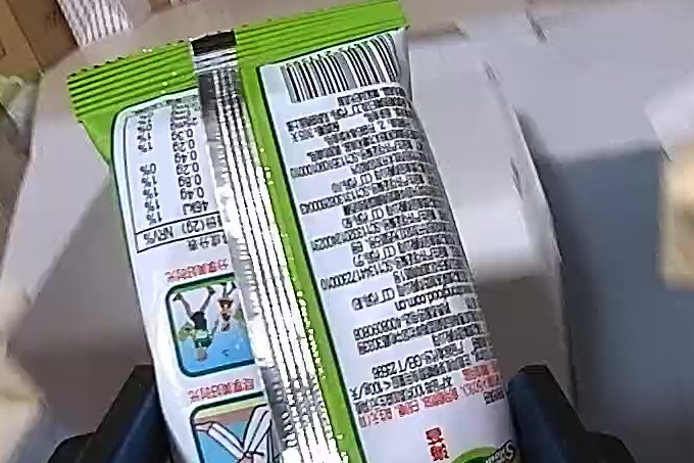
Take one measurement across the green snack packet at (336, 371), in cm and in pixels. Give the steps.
True size ≈ 5.8 cm
Opposite edges: (164, 410), (486, 338)
Size in pixels = √((486 - 164)² + (410 - 338)²) = 330 px
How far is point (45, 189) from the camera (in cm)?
70.2
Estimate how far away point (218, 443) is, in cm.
10.2
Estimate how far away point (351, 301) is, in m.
0.109
